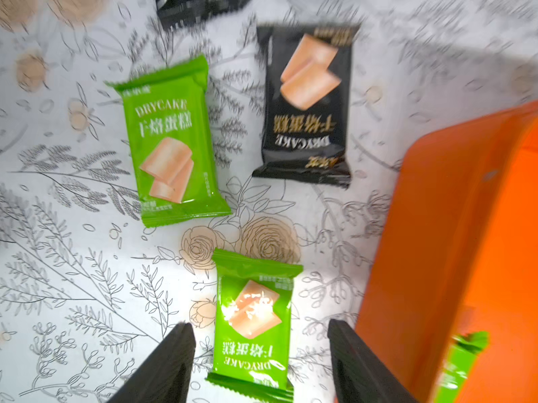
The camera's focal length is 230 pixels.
**How should the gripper move laterally to back off from the black cookie packet near (308, 52): to the right or to the left?**
left

**where is the black cookie packet near (308, 52) relative to the green cookie packet near (254, 281) in camera left/right, up/down, forward/back terms? (Unit: centimetres)**
right 3 centimetres, up 11 centimetres and back 1 centimetre

